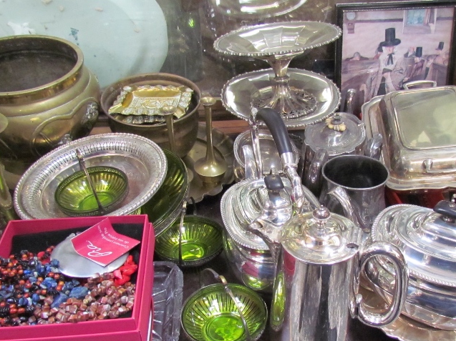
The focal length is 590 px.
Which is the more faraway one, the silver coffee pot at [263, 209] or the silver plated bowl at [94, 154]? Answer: From the camera's viewpoint, the farther of the silver coffee pot at [263, 209] and the silver plated bowl at [94, 154] is the silver plated bowl.
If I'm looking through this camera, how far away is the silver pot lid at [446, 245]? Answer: In camera coordinates, the silver pot lid at [446, 245] has a depth of 68.1cm.
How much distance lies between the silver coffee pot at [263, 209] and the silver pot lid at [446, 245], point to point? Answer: The Euclidean distance from the silver coffee pot at [263, 209] to the silver pot lid at [446, 245] measures 22.0cm.
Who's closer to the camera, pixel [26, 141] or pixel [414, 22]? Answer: Checking pixel [26, 141] against pixel [414, 22], the one with less depth is pixel [26, 141].
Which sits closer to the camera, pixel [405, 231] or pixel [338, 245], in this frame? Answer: Depth-wise, of pixel [405, 231] and pixel [338, 245], the nearer is pixel [338, 245].
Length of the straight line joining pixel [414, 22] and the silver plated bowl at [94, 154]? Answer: The straight-line distance between pixel [414, 22] and the silver plated bowl at [94, 154] is 60.8cm.
